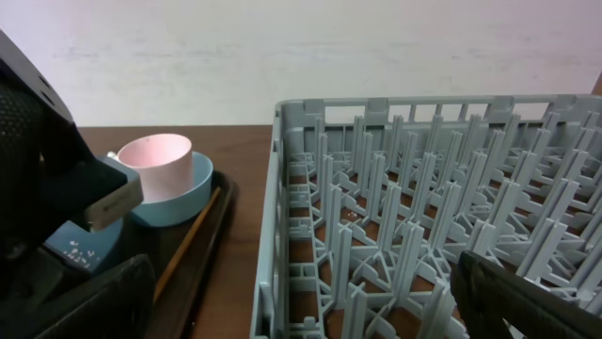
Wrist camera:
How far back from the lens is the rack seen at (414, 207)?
0.338 m or so.
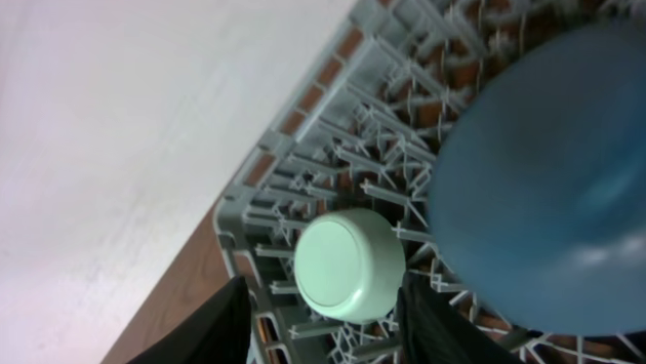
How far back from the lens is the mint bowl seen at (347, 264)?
0.306 m or so.
